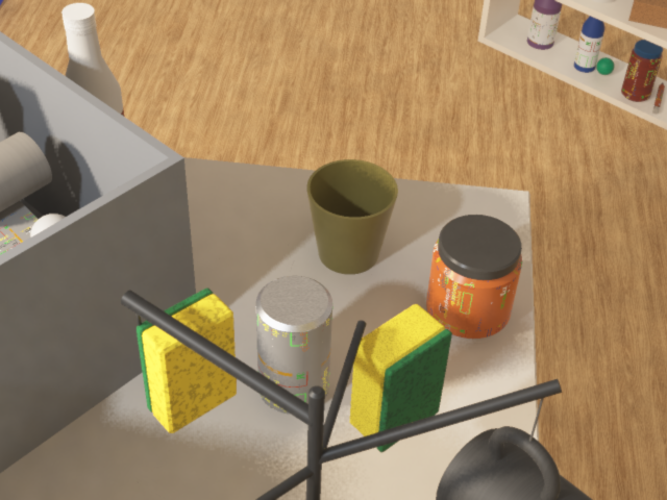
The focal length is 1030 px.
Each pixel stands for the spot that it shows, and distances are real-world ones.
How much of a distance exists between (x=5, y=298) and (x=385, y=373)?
30.1 cm

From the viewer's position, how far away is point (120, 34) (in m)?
2.604

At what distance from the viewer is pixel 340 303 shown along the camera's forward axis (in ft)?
3.451

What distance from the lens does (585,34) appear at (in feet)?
8.088

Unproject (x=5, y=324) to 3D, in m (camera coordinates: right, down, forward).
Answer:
(-0.254, 0.058, 0.807)

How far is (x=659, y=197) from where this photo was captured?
2.228m

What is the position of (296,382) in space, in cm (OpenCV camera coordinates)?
(-3.3, 11.7, 91.4)

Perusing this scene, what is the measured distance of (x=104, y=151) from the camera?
94.3cm

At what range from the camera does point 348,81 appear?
2.495 metres

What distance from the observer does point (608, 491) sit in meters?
1.694

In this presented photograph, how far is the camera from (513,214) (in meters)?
1.158

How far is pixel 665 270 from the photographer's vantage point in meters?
2.068

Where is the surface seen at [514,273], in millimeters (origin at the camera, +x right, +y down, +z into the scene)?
(171, 22, 977)

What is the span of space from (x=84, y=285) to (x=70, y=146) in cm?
19.1

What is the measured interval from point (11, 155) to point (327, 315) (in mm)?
323
